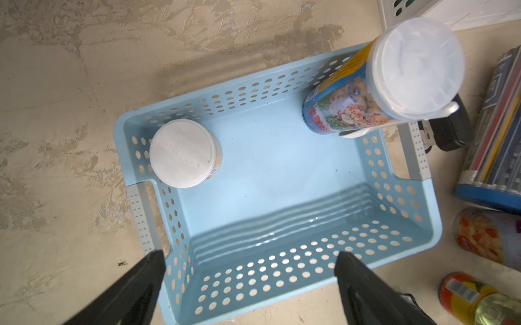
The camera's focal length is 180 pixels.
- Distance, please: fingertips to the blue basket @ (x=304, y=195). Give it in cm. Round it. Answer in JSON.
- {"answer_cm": 18}
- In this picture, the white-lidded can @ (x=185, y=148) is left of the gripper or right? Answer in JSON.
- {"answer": "left"}
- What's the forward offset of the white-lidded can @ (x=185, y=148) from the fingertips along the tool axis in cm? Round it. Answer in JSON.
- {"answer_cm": 10}
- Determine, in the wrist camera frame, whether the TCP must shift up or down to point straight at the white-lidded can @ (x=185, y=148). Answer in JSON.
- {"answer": "up"}
